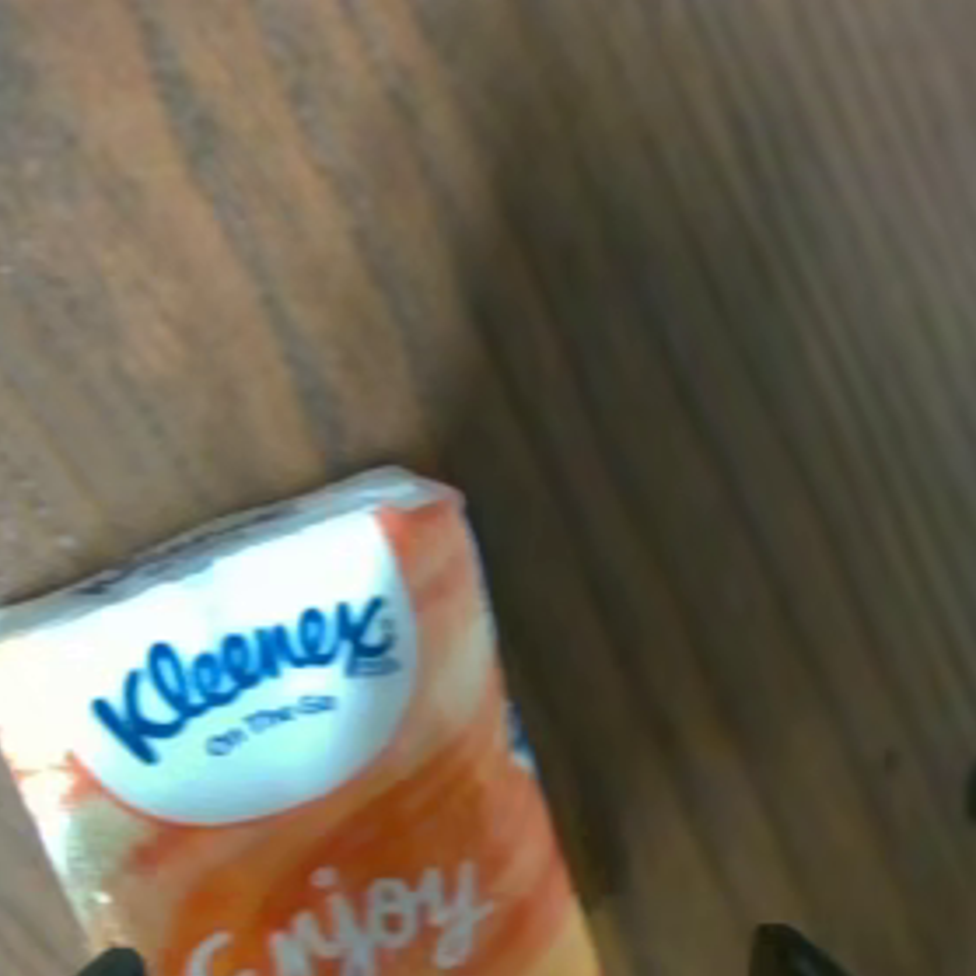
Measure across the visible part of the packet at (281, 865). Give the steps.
Real size ~ 4.7 cm
Endpoints: (105, 943), (525, 759)
Size in the image = sqrt((525 - 105)**2 + (943 - 759)**2) = 459 px
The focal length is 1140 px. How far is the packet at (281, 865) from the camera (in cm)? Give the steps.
Distance from the camera = focal length * real size / size in the image = 1140 * 4.7 / 459 = 11.7 cm
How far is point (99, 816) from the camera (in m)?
0.107
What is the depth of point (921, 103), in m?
0.175
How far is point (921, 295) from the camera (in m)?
0.178
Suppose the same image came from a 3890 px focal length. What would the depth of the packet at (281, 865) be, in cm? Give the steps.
Distance from the camera = focal length * real size / size in the image = 3890 * 4.7 / 459 = 39.8 cm
